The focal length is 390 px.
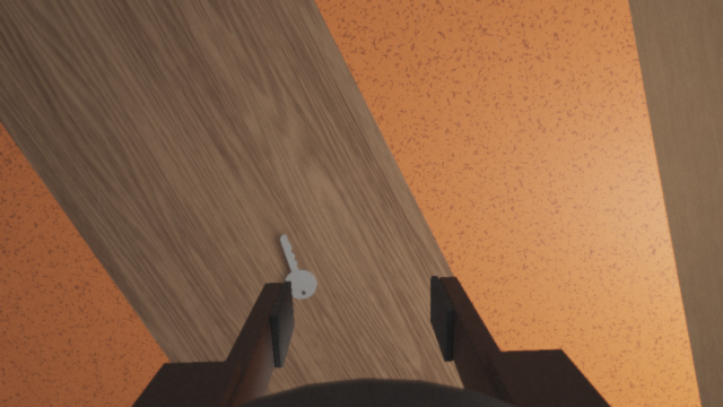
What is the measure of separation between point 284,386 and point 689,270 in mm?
1131

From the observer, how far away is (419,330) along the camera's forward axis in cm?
35.5

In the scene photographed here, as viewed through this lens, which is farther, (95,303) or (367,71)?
(95,303)

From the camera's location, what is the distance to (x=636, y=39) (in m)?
0.893

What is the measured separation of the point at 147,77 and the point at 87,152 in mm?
81

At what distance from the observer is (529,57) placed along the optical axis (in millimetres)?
305

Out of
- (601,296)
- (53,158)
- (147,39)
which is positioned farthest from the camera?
(601,296)

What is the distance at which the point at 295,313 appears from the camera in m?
0.352

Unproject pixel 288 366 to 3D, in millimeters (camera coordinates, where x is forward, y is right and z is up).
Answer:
(364, -68, -153)

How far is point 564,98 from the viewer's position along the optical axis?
312mm

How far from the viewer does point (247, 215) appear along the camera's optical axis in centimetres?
33.2

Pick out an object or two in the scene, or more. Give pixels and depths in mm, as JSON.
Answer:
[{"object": "key", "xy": [298, 275], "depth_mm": 341}]

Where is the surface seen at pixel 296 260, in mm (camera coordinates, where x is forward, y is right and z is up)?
(341, -57, -50)

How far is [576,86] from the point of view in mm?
310

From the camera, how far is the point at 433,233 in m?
0.336

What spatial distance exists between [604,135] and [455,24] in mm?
152

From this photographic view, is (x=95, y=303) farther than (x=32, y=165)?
Yes

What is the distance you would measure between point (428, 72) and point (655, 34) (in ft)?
2.943
